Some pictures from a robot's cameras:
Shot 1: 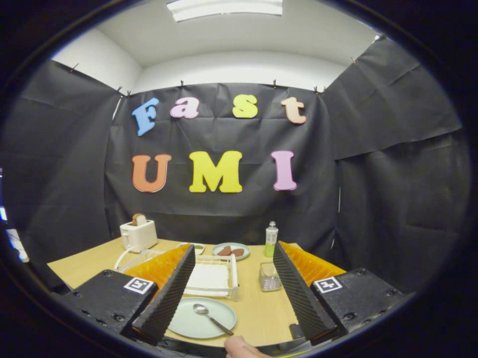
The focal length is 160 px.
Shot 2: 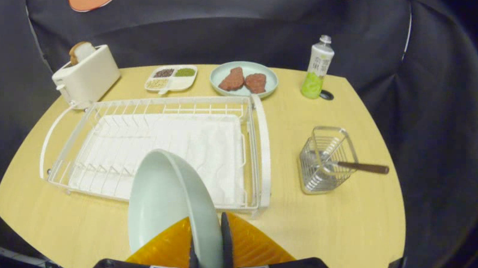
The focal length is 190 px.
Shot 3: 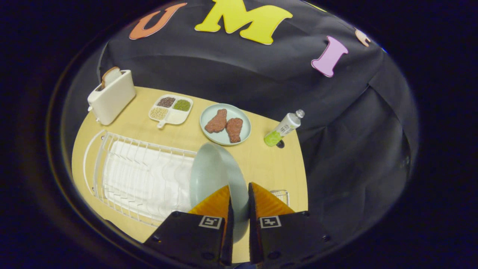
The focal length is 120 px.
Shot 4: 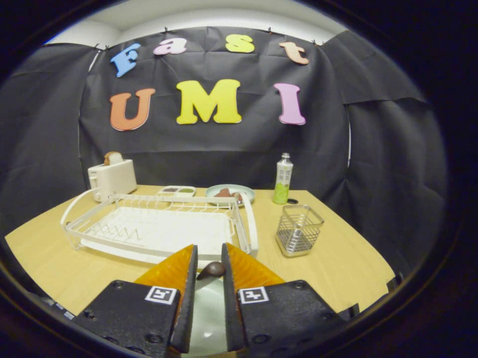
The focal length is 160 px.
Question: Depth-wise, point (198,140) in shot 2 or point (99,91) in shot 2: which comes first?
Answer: point (198,140) in shot 2

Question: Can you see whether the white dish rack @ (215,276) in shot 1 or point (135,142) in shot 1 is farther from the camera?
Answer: point (135,142) in shot 1

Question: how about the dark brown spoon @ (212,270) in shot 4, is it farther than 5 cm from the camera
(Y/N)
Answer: Y

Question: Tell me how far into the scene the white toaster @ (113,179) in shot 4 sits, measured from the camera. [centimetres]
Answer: 45.4

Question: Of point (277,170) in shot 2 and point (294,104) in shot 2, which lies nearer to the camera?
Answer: point (277,170) in shot 2

